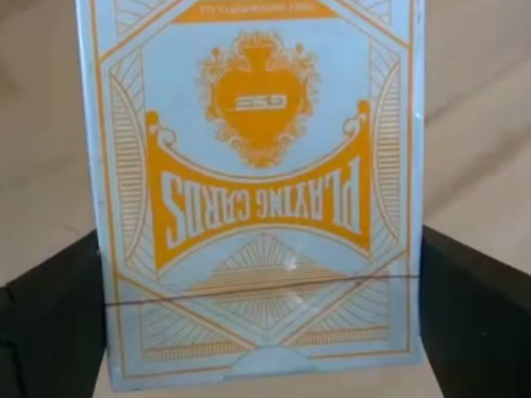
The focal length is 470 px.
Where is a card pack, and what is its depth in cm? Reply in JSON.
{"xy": [250, 145], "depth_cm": 9.0}
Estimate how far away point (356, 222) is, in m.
0.094
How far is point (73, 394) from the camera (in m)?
0.080
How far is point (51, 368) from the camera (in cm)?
7.1
